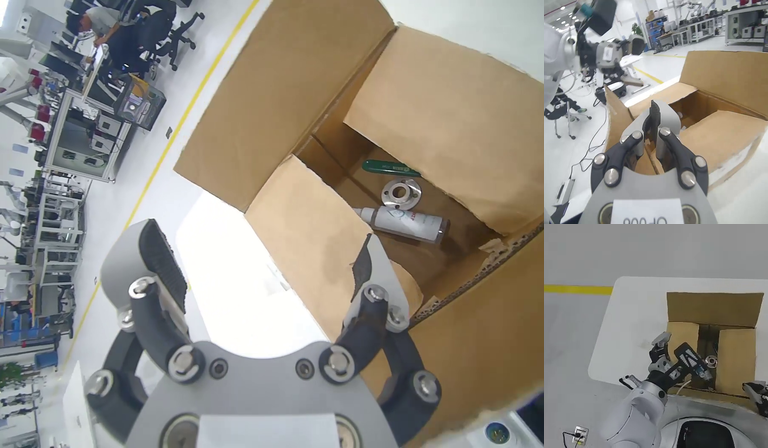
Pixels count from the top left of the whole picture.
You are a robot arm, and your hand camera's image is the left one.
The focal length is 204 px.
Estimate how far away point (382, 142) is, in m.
0.240
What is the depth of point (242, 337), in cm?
49.2
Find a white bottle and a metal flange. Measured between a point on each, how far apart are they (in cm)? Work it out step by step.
White bottle: pixel (403, 221), depth ≈ 30.3 cm
Metal flange: pixel (400, 193), depth ≈ 32.9 cm
Offset in the image plane ≈ 5.0 cm
Depth offset = 32.9 − 30.3 = 2.6 cm
Distance = √(offset in the image plane² + depth offset²) = √(5.0² + 2.6²) = 5.6 cm
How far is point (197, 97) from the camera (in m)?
1.926
